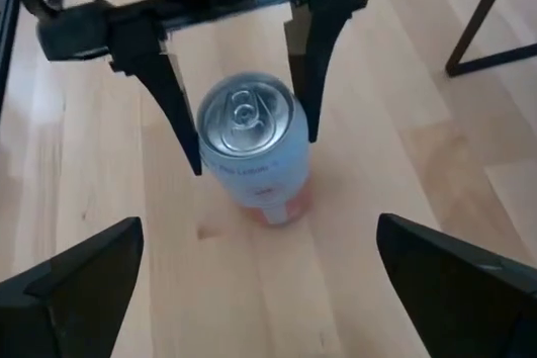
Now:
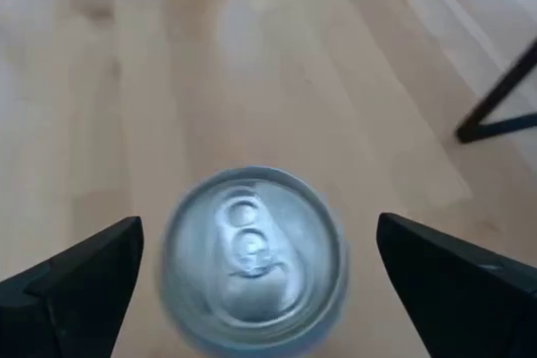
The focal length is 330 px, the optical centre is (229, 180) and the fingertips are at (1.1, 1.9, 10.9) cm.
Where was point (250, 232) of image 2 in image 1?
[245, 107]
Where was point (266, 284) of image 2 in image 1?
[252, 132]
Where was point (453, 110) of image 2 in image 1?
[446, 50]
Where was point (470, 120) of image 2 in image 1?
[452, 59]
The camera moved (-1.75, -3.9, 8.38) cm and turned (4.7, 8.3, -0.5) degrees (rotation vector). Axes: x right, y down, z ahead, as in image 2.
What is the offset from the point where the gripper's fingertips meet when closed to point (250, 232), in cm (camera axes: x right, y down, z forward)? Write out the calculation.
In image 1: (245, 107)
Lens distortion: small
Without the rotation = (245, 107) rotated by (-4.7, -8.3, 0.5) degrees = (198, 135)
Parallax in y = 135 − 232 = -97 px
Pixels from centre = 135 − 180 = -45 px
Depth = (focal length × move down − pixels from centre × move ahead) ÷ parallax = (330 × (-3.9) − (-45) × 8.38) ÷ (-97) = (-1287 − (-377.1)) ÷ (-97) = -909.9 ÷ (-97) = 9.4 cm
Right of the camera = (x − centre x) × depth ÷ focal length = (250 − 229) × 9.4 ÷ 330 = 0.6 cm
Down from the camera = (y − centre y) × depth ÷ focal length = (232 − 180) × 9.4 ÷ 330 = 1.5 cm
Offset = (right, down, depth) − fingertips = (0.6, 1.5, 9.4) − (1.1, 1.9, 10.9) = (-0.5, -0.4, -1.5) cm
If I closed now, would that point be between the fingertips? yes
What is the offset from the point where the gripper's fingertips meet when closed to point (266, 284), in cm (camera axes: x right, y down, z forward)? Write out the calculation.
In image 1: (252, 132)
Lens distortion: small
Without the rotation = (252, 132) rotated by (-4.7, -8.3, 0.5) degrees = (204, 159)
Parallax in y = 159 − 284 = -125 px
Pixels from centre = 159 − 180 = -21 px
Depth = (focal length × move down − pixels from centre × move ahead) ÷ parallax = (330 × (-3.9) − (-21) × 8.38) ÷ (-125) = (-1287 − (-175.98)) ÷ (-125) = -1111.02 ÷ (-125) = 8.9 cm
Right of the camera = (x − centre x) × depth ÷ focal length = (266 − 229) × 8.9 ÷ 330 = 1.0 cm
Down from the camera = (y − centre y) × depth ÷ focal length = (284 − 180) × 8.9 ÷ 330 = 2.8 cm
Offset = (right, down, depth) − fingertips = (1.0, 2.8, 8.9) − (1.1, 1.9, 10.9) = (-0.1, 0.9, -2.0) cm
If I closed now, would that point be between the fingertips? yes
